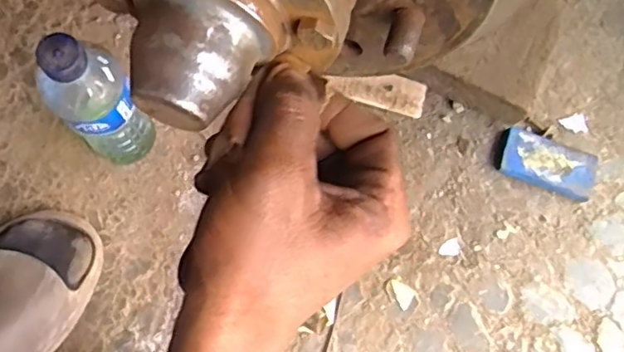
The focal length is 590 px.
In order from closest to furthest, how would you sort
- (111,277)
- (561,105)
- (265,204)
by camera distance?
(265,204), (111,277), (561,105)

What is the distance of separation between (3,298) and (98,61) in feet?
0.801

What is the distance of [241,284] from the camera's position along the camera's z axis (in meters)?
0.224

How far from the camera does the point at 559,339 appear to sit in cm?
63.7

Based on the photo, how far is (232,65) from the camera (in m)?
0.237

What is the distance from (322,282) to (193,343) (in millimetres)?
55

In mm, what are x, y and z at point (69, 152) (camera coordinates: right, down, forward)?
(-263, -26, 644)

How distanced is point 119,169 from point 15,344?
203 mm

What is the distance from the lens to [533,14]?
25.51 inches

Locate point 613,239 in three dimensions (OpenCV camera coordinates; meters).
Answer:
(0.338, 0.071, 0.666)

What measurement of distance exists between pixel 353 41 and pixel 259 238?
0.138 meters

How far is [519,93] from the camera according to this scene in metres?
0.643

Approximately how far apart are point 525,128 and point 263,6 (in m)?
0.528

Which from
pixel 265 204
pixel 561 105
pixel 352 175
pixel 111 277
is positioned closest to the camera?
pixel 265 204

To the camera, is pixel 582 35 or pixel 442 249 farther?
pixel 582 35

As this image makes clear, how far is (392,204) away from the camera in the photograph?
0.248m

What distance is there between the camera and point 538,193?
0.680 meters

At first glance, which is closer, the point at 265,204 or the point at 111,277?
the point at 265,204

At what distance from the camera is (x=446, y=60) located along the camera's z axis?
64.2cm

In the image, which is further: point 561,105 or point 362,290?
point 561,105

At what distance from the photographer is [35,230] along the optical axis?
587 mm

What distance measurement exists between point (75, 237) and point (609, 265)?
570mm

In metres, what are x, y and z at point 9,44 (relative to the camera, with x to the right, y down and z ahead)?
(-0.341, -0.148, 0.669)
